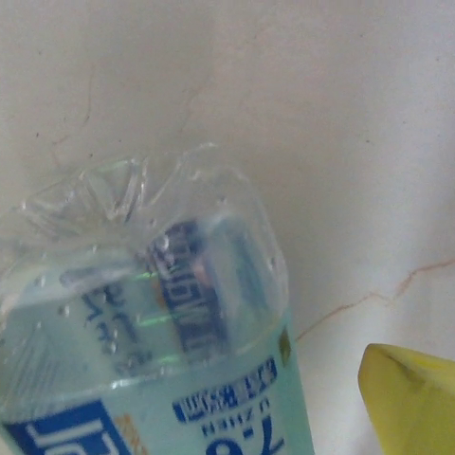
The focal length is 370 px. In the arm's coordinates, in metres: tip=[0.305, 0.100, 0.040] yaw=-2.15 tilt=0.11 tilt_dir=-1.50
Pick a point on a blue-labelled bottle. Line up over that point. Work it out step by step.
Blue-labelled bottle: at (136, 322)
Where the gripper would land: (178, 360)
Gap right in the picture ≈ -0.010 m
Gap up in the picture ≈ 0.022 m
Picture right, in the arm's axes = (cos(yaw), sin(yaw)) = (cos(-2.15), sin(-2.15)) = (-0.547, -0.837)
Picture up, in the arm's axes = (-sin(yaw), cos(yaw)) = (0.837, -0.547)
Move = gap right × picture right + gap up × picture up = -0.010 × (-0.547, -0.837) + 0.022 × (0.837, -0.547) = (0.024, -0.004) m
Target = tip + move = (0.305, 0.100) + (0.024, -0.004) = (0.329, 0.096) m
Distance to move = √(0.024² + (-0.004)²) = 0.024 m
Already lined up (within 0.02 m)? 0.024 ≥ 0.02, so no
